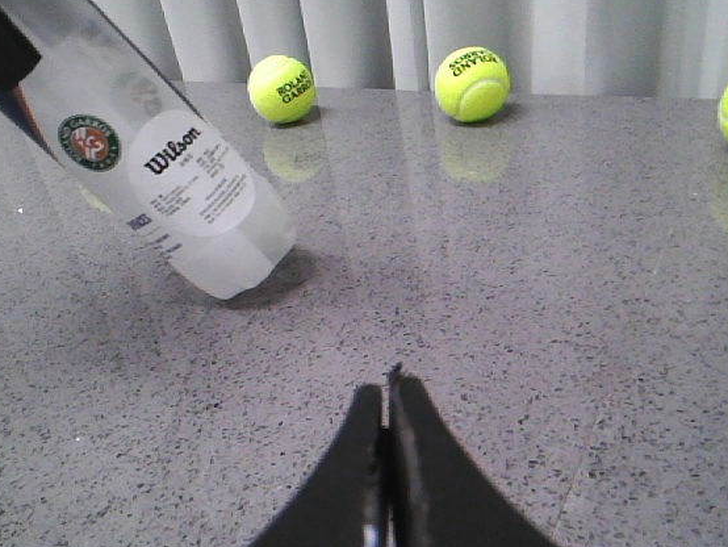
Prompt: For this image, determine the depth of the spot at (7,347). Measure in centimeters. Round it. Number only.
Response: 38

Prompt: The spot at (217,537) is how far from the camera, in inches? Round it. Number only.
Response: 10

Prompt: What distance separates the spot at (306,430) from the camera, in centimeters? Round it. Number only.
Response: 29

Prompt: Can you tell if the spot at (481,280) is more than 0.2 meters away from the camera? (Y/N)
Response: Y

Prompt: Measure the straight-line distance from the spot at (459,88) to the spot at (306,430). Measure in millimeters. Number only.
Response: 367

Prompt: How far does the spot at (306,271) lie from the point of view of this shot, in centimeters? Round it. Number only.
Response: 41

